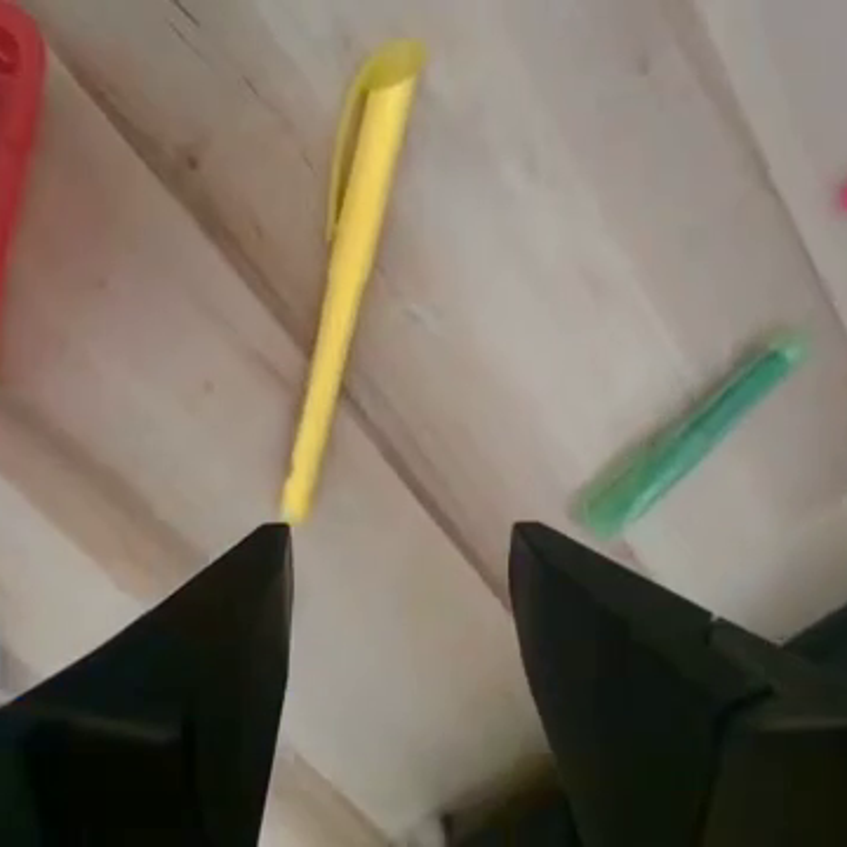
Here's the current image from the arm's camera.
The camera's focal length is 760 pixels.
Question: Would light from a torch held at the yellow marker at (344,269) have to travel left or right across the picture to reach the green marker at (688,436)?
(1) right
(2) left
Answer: 1

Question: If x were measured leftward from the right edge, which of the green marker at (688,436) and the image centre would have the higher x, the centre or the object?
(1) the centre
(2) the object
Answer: 1

